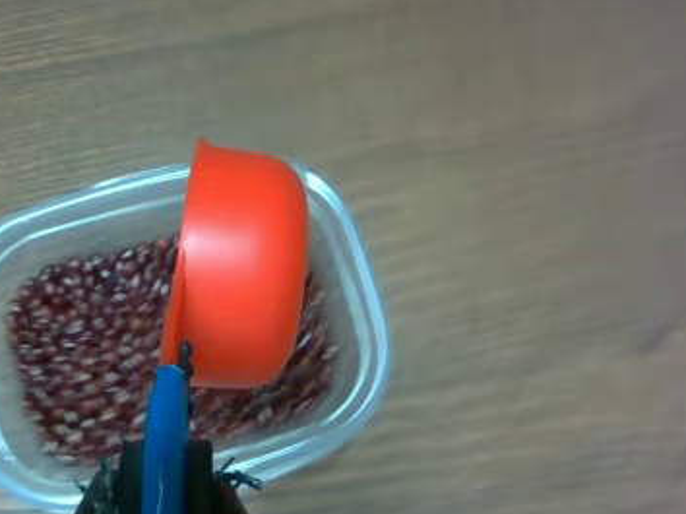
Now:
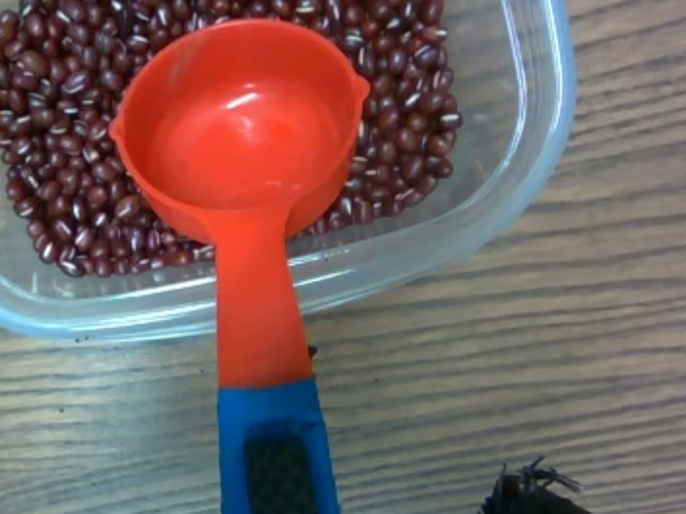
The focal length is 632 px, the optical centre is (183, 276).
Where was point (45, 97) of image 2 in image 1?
[52, 336]
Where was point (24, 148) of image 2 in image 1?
[36, 371]
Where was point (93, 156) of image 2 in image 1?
[86, 376]
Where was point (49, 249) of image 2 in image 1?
[51, 445]
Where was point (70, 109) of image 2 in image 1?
[69, 344]
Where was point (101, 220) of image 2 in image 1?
[89, 423]
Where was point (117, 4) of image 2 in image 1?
[104, 273]
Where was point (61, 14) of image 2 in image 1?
[67, 280]
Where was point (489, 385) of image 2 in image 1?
out of view
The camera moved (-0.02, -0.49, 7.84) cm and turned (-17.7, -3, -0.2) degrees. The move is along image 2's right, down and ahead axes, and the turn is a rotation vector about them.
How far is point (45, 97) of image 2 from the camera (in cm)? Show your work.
In image 1: (52, 336)
Lens distortion: small
Corrected for the turn = (52, 336) rotated by (17.7, 3, 0.2) degrees = (84, 138)
Parallax in y = 138 - 97 = 41 px
Pixels from centre = 138 - 276 = -138 px
Depth = (focal length * move down - pixels from centre * move ahead) / parallax = (632 * (-0.49) - (-138) * 7.84) / 41 = (-309.68 - (-1081.92)) / 41 = 772.24 / 41 = 18.8 cm
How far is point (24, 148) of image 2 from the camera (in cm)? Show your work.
In image 1: (36, 371)
Lens distortion: small
Corrected for the turn = (36, 371) rotated by (17.7, 3, 0.2) degrees = (71, 174)
Parallax in x = 71 - 24 = 47 px
Pixels from centre = 71 - 183 = -112 px
Depth = (focal length * move right - pixels from centre * move ahead) / parallax = (632 * (-0.02) - (-112) * 7.84) / 47 = (-12.64 - (-878.08)) / 47 = 865.44 / 47 = 18.4 cm
